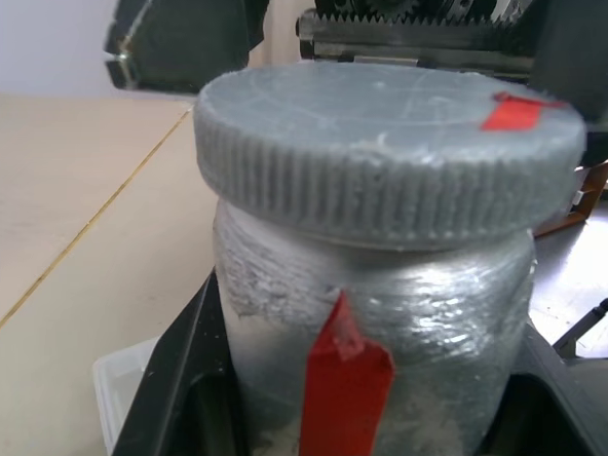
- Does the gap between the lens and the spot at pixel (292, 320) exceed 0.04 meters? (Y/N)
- Y
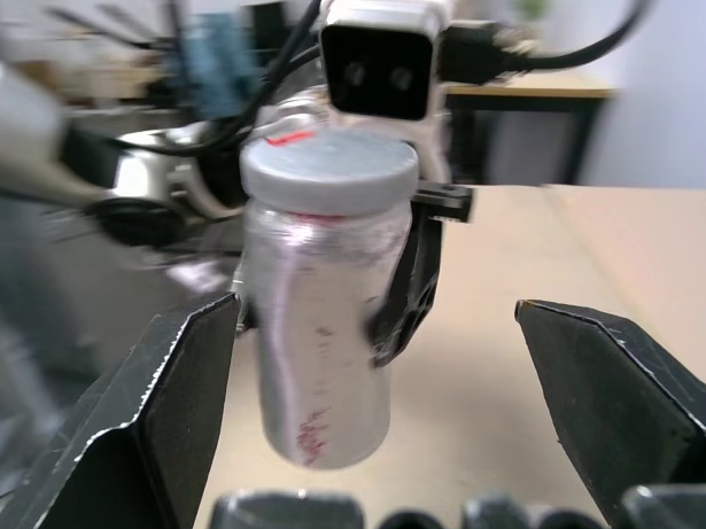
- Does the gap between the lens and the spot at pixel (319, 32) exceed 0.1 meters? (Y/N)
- Y
